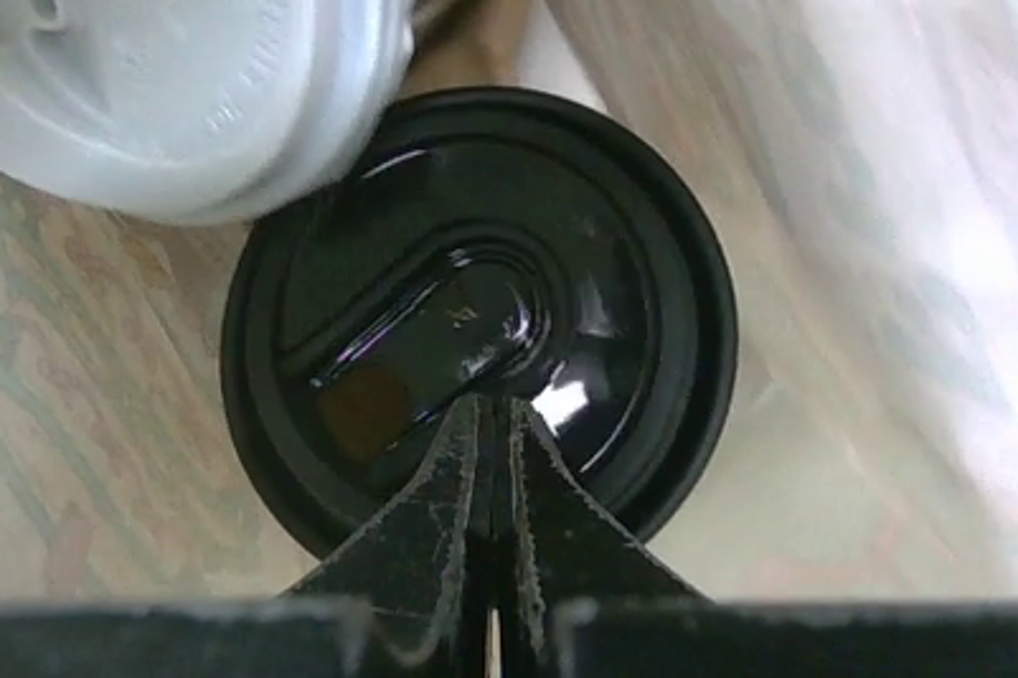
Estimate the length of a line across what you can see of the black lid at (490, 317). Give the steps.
Physical size ≈ 8.2 cm
Edges: (224, 332), (731, 304)
Size in the image = √((731 − 224)² + (332 − 304)²) = 508 px
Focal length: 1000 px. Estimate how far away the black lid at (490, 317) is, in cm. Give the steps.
Depth = focal length × physical size / size in the image = 1000 × 8.2 / 508 = 16.1 cm
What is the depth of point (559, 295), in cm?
15.9
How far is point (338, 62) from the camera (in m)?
0.137
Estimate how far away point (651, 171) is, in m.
0.157
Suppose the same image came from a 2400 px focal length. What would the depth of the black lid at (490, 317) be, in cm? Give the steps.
Depth = focal length × physical size / size in the image = 2400 × 8.2 / 508 = 38.7 cm
